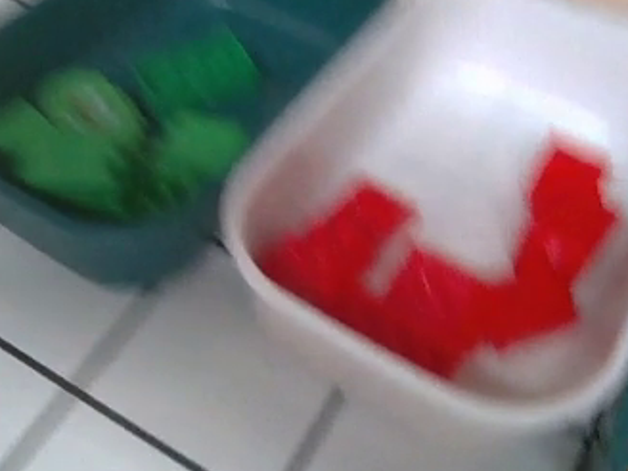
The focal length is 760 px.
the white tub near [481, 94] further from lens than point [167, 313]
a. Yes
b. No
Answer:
a
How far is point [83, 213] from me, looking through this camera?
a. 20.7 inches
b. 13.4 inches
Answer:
b
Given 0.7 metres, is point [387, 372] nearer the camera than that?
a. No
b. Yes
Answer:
b
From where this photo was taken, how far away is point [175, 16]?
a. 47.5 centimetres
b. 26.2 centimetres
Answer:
a
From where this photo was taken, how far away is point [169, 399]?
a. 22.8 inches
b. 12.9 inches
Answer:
b
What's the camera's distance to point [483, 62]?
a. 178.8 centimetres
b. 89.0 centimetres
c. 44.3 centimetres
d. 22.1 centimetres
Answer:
c
